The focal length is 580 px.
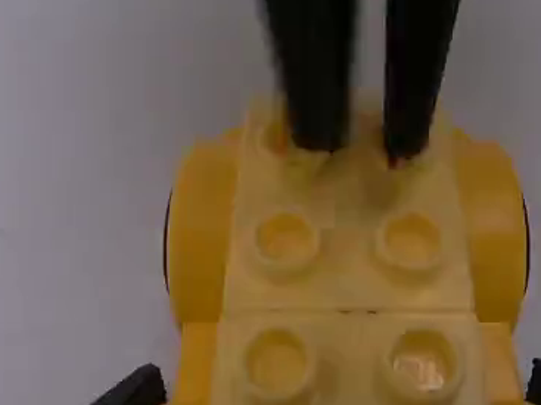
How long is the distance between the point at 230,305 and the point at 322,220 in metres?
0.02

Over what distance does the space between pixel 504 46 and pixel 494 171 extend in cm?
7.7

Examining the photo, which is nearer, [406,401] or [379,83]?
[406,401]

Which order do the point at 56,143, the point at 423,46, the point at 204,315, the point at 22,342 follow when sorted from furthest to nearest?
the point at 56,143 > the point at 22,342 > the point at 204,315 > the point at 423,46

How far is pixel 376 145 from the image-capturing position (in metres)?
0.08

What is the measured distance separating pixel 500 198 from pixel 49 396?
0.281 feet

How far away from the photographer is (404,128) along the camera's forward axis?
0.231 feet

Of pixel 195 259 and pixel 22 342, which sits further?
pixel 22 342

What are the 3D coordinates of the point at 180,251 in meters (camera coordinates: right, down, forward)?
(-0.013, 0.007, 0.090)

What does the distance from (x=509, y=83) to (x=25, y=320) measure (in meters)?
0.12

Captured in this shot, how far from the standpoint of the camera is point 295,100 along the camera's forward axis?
0.222 ft

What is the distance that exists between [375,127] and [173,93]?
0.253 feet

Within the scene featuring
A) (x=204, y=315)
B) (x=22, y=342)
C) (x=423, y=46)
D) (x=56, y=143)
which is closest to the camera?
(x=423, y=46)

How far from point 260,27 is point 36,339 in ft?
0.32

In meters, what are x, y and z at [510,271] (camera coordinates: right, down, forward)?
(0.036, 0.011, 0.083)

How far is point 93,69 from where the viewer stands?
15.5 centimetres

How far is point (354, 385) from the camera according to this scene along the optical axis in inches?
2.49

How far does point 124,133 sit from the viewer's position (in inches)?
5.60

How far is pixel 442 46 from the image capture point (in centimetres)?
6.0

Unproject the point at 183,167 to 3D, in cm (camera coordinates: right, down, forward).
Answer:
(-1.4, -0.6, 9.6)

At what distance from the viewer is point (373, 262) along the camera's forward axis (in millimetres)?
71

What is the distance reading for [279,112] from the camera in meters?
0.09
